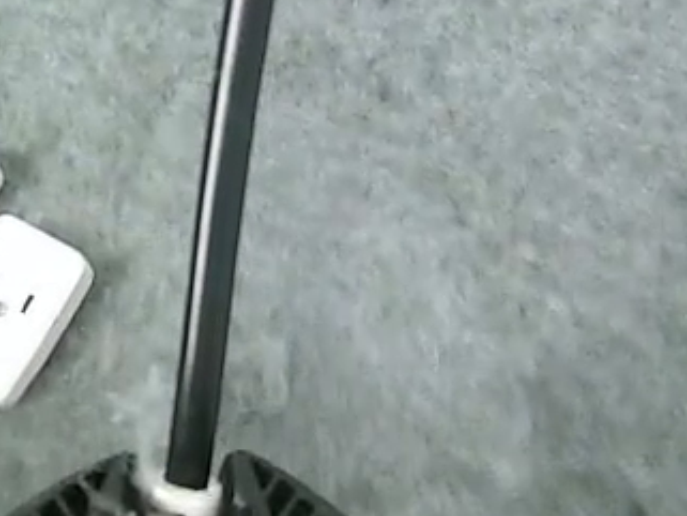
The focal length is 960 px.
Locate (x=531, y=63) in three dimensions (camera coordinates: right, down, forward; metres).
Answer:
(0.056, -0.058, 0.306)

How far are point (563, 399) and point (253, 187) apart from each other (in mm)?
112

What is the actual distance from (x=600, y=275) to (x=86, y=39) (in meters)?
0.171

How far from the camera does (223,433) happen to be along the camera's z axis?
0.283 metres

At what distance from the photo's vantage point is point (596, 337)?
0.967 feet

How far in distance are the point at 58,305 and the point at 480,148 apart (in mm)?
134

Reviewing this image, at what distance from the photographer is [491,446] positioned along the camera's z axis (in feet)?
0.942

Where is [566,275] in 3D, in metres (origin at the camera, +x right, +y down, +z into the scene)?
(0.066, 0.005, 0.297)

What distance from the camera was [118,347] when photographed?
285mm

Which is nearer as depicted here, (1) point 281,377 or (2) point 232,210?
(2) point 232,210

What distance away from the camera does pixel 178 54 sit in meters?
0.299

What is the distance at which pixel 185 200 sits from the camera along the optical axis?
293 millimetres

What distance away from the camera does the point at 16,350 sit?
264 mm

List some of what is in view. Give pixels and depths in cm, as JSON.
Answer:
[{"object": "free socket", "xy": [9, 315], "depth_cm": 26.6}]

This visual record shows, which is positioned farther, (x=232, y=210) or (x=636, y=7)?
(x=636, y=7)

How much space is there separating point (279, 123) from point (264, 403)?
86mm

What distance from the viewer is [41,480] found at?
275 mm
